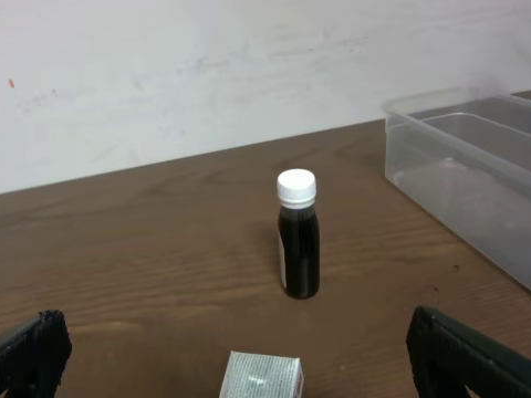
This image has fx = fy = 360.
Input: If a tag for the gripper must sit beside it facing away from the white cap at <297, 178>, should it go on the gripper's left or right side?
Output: Left.
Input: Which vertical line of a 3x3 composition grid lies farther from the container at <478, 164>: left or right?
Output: Left.
